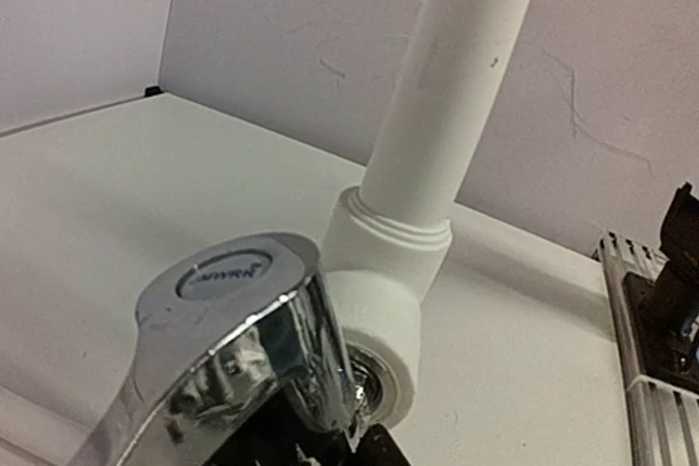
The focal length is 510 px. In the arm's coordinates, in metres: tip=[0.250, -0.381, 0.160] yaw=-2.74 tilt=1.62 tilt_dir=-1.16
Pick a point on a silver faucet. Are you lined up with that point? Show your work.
Silver faucet: at (240, 343)
Where the gripper would land if lowered straight down: (294, 442)
Offset right in the image ≈ -0.016 m
Offset up in the image ≈ -0.014 m (measured parallel to the ground, though from here the point appears above the landing spot)
Image right, in the arm's axes = (cos(yaw), sin(yaw)) = (cos(-2.74), sin(-2.74)) = (-0.920, -0.391)
Image up, in the arm's axes = (-sin(yaw), cos(yaw)) = (0.391, -0.920)
Move = offset right * image right + offset up * image up = -0.016 * (-0.920, -0.391) + (-0.014) * (0.391, -0.920) = (0.009, 0.019) m
New position = tip + move = (0.250, -0.381) + (0.009, 0.019) = (0.259, -0.362) m
Distance to move = sqrt(0.009^2 + 0.019^2) = 0.021 m
Lined up (within 0.02 m)? 0.021 >= 0.02, so no
